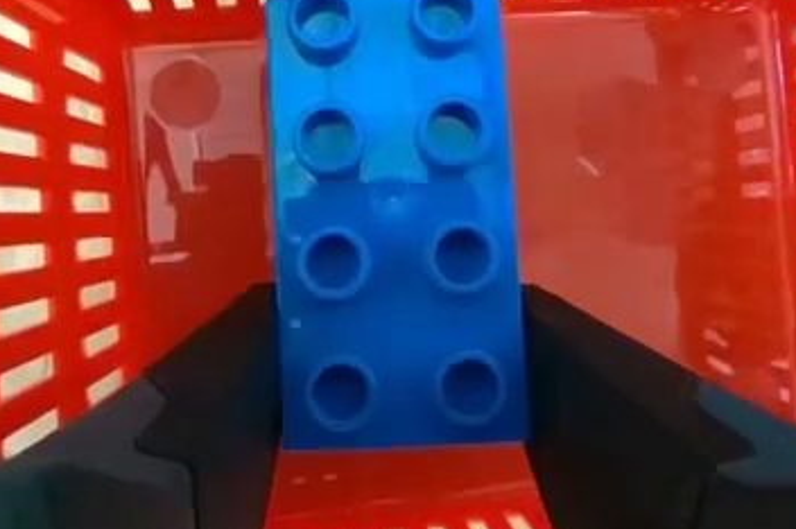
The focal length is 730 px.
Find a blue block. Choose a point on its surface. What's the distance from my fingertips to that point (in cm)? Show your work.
Where the fingertips would meet: pixel (393, 327), depth ≈ 11.0 cm
Blue block: pixel (401, 340), depth ≈ 9.5 cm
Forward = object depth - fingertip depth = 9.5 - 11.0 = -1.5 cm
Right of the fingertips ≈ 0.0 cm
Down from the fingertips ≈ -0.1 cm
Total distance = √(forward² + right² + down²) = √((-1.5)² + 0.0² + (-0.1)²) = 1.5 cm
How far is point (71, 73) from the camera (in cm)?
12.0
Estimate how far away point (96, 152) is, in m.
0.129
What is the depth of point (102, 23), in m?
0.132
